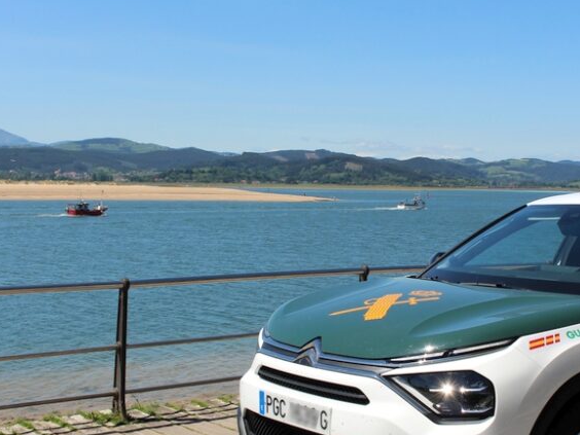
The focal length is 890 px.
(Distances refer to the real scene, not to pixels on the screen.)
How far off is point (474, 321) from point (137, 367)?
43.8ft

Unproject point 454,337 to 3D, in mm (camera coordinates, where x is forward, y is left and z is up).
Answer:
(3866, -714, -524)

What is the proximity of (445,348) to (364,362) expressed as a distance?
37cm

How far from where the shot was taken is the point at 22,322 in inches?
1095

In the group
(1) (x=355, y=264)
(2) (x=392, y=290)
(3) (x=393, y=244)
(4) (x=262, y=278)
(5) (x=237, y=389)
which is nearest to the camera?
(2) (x=392, y=290)

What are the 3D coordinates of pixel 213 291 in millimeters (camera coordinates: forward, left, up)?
(34015, 2939, -2843)

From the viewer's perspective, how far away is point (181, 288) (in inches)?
1372

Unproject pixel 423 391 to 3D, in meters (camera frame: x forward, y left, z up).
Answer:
(3.77, -0.57, -0.74)

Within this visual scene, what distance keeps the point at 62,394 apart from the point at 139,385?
1240 mm

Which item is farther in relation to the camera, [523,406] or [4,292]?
[4,292]

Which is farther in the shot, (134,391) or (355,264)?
(355,264)

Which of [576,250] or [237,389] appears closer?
[576,250]

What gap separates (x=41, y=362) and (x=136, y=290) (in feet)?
51.0

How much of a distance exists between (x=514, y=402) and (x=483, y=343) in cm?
28

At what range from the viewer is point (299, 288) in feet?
111

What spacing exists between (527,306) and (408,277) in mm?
1343

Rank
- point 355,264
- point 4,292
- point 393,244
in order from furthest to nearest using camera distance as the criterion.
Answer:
point 393,244 → point 355,264 → point 4,292

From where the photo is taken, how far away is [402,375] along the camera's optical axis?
12.5 feet

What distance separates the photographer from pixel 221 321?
26.4m

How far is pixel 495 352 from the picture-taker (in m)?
3.79

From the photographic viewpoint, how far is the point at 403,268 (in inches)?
311

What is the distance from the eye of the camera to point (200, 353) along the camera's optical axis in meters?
17.8

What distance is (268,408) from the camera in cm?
430
